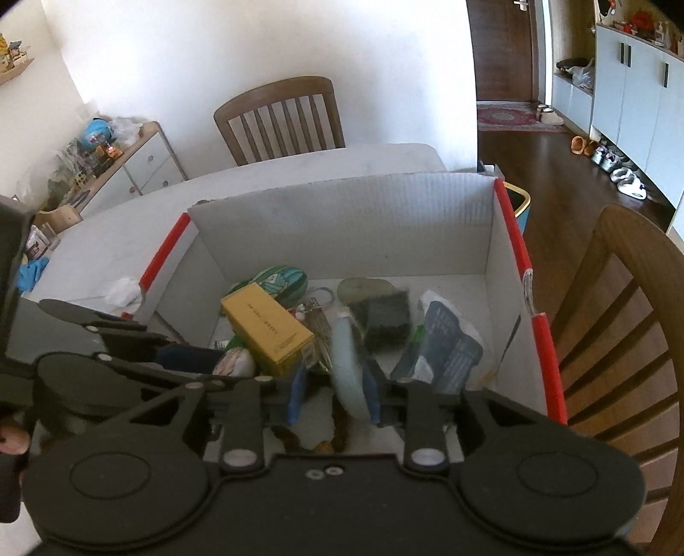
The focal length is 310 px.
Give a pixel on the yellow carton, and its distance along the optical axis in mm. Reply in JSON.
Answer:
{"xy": [267, 334], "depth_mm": 197}

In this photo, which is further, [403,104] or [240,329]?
[403,104]

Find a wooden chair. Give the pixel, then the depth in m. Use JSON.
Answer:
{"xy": [280, 117], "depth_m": 1.044}

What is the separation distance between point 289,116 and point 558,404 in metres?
1.193

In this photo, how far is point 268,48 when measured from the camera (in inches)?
34.18

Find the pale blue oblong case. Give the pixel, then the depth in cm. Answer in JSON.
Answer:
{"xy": [349, 364], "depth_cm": 13.1}

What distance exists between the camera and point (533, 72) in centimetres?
185.5

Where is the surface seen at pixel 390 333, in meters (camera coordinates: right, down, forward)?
(0.042, 0.032, 0.239)

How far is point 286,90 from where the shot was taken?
938 mm

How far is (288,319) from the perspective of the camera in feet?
0.666

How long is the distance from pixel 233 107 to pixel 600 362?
48.89 inches

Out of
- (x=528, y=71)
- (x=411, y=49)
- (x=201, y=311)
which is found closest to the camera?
(x=201, y=311)

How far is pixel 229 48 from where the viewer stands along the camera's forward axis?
0.856 meters

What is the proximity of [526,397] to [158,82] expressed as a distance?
145.0 centimetres

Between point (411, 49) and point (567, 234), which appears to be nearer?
point (411, 49)

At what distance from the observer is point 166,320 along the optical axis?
24.5 centimetres

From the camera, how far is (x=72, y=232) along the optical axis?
680 mm

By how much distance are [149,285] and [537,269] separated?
1364mm

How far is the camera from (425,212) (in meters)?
0.240

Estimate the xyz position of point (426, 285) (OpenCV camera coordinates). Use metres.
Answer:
(0.085, -0.006, 0.286)
